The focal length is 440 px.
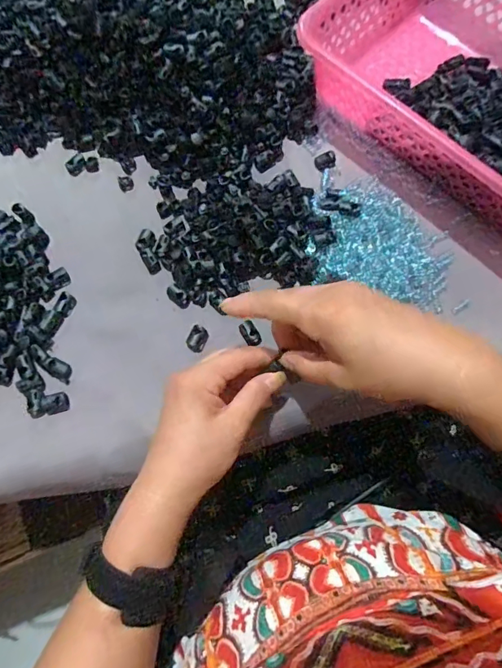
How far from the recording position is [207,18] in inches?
16.93

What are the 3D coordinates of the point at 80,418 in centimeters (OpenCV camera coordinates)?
(-14.3, 7.1, 37.1)

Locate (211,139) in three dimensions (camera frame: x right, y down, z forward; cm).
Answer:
(-3.9, -18.9, 42.9)

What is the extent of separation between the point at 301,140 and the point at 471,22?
0.23 meters

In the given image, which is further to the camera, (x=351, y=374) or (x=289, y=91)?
(x=289, y=91)

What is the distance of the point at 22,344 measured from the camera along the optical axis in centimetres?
38.1

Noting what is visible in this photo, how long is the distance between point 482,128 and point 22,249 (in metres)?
0.42

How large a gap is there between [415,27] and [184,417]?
1.661ft

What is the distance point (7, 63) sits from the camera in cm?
43.2

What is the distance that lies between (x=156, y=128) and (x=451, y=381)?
34.9 cm

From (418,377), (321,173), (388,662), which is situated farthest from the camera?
(321,173)

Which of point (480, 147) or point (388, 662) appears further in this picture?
point (480, 147)

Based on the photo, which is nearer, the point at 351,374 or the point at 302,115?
the point at 351,374

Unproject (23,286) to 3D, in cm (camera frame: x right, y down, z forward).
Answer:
(-20.3, -4.2, 39.6)

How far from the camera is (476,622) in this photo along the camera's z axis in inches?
7.95

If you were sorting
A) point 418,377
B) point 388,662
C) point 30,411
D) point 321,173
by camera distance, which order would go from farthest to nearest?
point 321,173, point 30,411, point 418,377, point 388,662

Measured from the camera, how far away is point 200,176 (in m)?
0.43

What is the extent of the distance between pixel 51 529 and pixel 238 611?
0.36 meters

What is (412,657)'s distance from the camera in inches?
8.10

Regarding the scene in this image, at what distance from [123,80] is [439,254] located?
1.121ft

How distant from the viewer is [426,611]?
21.5 centimetres

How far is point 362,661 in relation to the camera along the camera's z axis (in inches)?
8.28

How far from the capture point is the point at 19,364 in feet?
1.24
